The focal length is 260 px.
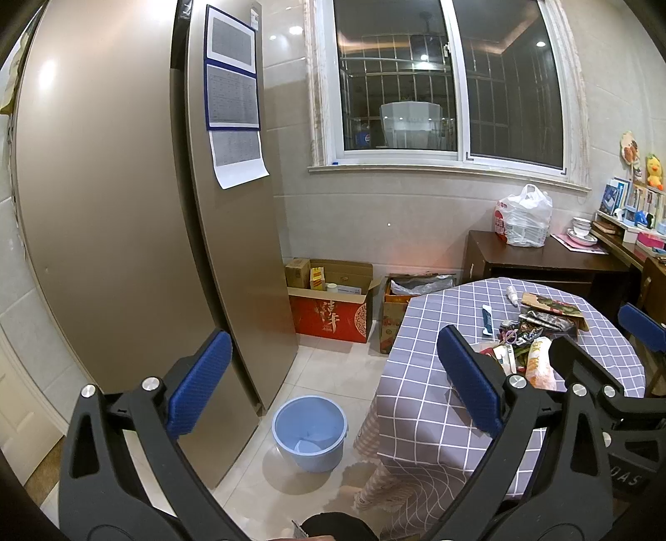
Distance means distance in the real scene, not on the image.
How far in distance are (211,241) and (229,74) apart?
554 millimetres

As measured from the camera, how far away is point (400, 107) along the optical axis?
123.8 cm

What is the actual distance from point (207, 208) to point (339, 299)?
0.834 meters

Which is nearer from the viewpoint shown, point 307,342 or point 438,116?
point 438,116

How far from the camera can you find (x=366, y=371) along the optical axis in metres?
1.233

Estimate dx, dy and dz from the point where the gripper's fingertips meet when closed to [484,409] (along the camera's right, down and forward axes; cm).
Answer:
(5.0, 1.7, -6.6)

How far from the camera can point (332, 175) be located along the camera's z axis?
1.323 meters

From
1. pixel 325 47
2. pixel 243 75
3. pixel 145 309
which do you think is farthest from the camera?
pixel 325 47

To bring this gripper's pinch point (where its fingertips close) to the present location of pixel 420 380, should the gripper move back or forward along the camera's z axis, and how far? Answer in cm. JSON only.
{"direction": "forward", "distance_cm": 21.9}

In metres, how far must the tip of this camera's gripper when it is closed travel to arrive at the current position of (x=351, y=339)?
1.383

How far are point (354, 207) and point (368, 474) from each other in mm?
1264

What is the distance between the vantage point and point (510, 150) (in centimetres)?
108.2

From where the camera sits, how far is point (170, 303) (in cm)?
53.8

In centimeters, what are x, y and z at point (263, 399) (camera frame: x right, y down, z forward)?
(-31.4, 62.3, 96.7)

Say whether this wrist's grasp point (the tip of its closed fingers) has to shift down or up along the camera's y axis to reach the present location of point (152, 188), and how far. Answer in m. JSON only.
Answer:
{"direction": "up", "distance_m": 0.190}

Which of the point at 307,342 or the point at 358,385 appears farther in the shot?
the point at 307,342

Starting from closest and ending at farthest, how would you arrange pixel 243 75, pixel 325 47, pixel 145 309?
pixel 145 309 → pixel 243 75 → pixel 325 47

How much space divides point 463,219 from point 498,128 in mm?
569

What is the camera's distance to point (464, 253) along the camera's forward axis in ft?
4.169

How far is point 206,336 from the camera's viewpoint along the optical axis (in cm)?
66.7

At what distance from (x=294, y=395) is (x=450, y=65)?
75.31 inches

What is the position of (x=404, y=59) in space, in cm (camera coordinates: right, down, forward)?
(38.7, -110.1, 109.3)

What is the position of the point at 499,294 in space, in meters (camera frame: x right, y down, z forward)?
(0.408, 0.093, 0.541)

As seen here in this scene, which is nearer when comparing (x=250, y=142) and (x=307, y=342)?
(x=250, y=142)

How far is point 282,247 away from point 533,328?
4.707 feet

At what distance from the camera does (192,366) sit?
78 millimetres

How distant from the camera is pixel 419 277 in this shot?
4.079ft
